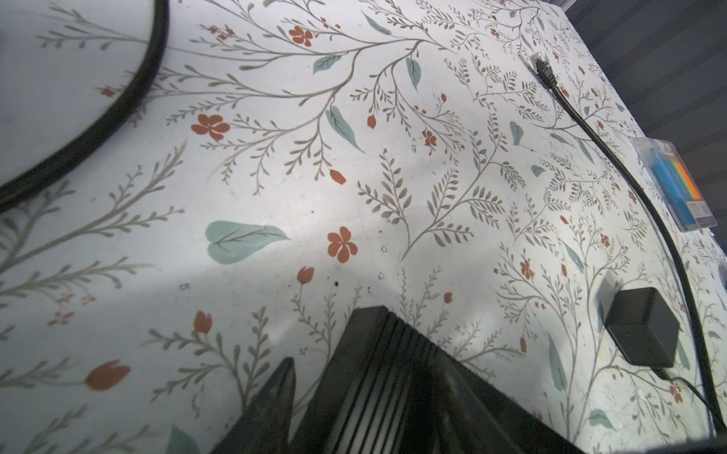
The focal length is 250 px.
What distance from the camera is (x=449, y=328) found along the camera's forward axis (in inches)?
5.55

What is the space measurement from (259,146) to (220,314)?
75mm

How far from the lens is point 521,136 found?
249 millimetres

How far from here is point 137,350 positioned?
0.280 feet

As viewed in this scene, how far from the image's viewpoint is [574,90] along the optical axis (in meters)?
0.358

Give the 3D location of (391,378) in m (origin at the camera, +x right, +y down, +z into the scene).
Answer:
(0.010, 0.051, 0.091)

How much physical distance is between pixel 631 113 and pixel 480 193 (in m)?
0.524

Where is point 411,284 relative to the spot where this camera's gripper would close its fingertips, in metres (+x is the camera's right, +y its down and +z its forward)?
(0.027, -0.021, 0.046)

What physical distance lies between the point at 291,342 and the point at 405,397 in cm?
4.9

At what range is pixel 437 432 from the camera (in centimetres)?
9.0

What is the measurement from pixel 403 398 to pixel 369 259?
61mm

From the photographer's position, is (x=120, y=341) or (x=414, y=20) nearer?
(x=120, y=341)

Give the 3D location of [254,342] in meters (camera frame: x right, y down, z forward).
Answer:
(-0.043, 0.042, 0.100)

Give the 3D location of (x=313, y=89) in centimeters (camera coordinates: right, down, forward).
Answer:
(-3.1, -7.8, 15.6)

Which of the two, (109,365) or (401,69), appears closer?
(109,365)

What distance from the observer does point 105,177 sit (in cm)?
9.7

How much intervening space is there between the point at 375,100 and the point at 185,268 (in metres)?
0.146

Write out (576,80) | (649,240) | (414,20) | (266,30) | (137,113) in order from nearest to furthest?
(137,113)
(266,30)
(414,20)
(649,240)
(576,80)

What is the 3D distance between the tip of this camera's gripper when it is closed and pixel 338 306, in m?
0.032

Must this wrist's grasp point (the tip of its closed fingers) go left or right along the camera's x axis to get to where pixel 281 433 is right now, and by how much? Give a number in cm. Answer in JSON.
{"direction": "left", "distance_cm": 2.6}

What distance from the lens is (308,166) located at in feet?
0.447

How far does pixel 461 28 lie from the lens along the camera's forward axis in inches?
10.64

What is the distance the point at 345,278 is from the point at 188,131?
96 mm

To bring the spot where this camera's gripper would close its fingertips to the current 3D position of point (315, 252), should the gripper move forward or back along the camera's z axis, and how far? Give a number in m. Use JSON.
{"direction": "forward", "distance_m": 0.029}

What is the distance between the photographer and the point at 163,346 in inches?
3.48

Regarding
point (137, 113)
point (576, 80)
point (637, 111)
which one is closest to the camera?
point (137, 113)

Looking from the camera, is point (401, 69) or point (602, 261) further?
point (602, 261)
